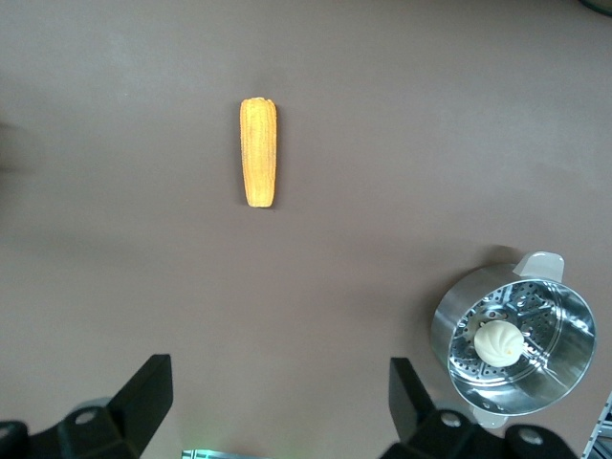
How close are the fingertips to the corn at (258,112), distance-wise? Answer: 41.0 centimeters
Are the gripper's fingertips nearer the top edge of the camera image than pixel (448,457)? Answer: yes
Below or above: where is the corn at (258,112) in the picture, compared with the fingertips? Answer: above
